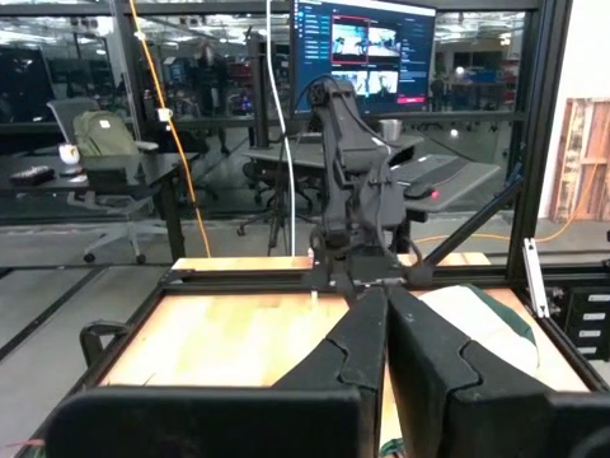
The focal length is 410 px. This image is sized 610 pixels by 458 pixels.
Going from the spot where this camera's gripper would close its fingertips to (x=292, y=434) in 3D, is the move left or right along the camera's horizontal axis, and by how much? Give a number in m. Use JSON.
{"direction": "left", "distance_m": 0.022}

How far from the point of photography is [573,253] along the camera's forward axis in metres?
2.676

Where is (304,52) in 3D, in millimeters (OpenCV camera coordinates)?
(1, -555, 1305)

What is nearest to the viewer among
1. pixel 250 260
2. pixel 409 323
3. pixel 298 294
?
pixel 409 323

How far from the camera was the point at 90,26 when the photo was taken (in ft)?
11.471

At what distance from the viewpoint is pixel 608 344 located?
82.2 centimetres

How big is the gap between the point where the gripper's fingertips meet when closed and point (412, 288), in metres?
0.757

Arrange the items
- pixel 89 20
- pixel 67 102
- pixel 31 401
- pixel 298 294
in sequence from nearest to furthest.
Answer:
pixel 298 294 → pixel 31 401 → pixel 67 102 → pixel 89 20

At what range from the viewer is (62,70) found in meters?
3.603

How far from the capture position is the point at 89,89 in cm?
363.4

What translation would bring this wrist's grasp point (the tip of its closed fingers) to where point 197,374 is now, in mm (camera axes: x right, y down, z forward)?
(-183, 203, 536)

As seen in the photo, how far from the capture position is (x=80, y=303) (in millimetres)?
2555

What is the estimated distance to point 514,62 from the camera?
11.165 feet

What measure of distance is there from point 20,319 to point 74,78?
215.1 centimetres

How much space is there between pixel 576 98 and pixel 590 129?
0.279 metres

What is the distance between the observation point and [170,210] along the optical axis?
2464 mm

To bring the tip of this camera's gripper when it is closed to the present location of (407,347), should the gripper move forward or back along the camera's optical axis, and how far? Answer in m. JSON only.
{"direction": "back", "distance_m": 0.029}

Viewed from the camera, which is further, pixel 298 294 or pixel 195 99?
pixel 195 99

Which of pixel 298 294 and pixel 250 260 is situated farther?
pixel 250 260

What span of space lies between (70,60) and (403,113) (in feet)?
10.574

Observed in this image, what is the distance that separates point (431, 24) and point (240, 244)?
212.6cm

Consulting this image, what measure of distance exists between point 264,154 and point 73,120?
2.119 metres

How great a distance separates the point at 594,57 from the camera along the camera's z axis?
2.804 m

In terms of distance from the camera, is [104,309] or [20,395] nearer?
[20,395]

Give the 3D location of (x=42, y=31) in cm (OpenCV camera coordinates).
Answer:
(-210.7, -159.6, 352.6)

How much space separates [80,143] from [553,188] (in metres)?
3.545

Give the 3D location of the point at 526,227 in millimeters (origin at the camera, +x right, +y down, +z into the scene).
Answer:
(430, -4, 758)
